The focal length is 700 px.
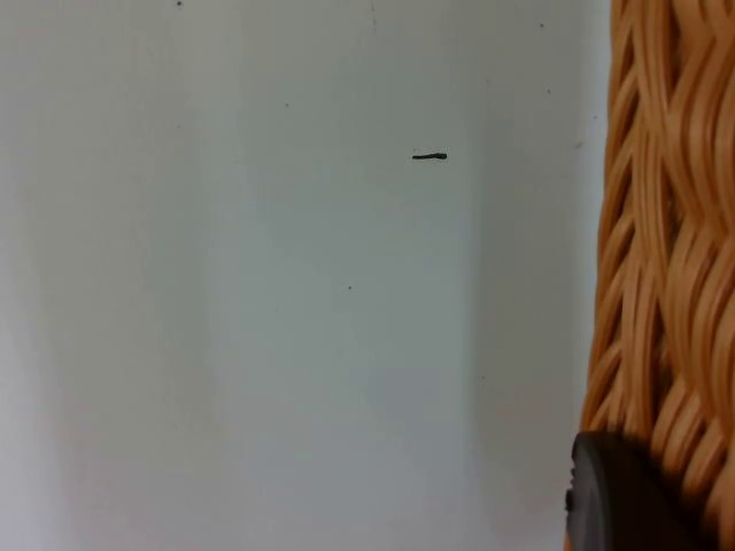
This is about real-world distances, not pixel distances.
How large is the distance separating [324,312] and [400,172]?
0.059 metres

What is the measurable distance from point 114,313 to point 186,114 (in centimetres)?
6.8

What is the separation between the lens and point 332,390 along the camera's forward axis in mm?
268

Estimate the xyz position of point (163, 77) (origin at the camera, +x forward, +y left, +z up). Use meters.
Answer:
(0.221, 0.065, 0.066)

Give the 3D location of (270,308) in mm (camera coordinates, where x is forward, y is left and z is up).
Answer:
(251, 36, -7)

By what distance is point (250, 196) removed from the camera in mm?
239

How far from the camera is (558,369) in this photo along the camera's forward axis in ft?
1.021

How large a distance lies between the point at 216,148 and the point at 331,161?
0.132 feet

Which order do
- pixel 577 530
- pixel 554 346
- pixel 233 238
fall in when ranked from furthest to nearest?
1. pixel 554 346
2. pixel 233 238
3. pixel 577 530

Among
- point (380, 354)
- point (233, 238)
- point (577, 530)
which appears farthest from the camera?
point (380, 354)

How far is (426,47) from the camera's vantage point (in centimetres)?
25.2

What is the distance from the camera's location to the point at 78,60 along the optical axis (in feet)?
0.691

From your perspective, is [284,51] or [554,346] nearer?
[284,51]

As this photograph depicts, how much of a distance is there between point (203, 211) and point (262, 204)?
0.020 m

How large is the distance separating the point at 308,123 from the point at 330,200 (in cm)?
2.8

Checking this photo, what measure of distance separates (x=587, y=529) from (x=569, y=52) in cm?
21.6

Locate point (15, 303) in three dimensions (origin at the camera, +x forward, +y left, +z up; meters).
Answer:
(0.218, 0.109, -0.005)

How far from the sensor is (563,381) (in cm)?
31.4

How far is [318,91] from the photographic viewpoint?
0.789 ft

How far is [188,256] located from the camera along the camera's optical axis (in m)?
0.235

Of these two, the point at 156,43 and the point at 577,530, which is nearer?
the point at 577,530

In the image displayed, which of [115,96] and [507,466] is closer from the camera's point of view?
[115,96]

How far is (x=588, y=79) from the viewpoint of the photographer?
0.285 metres
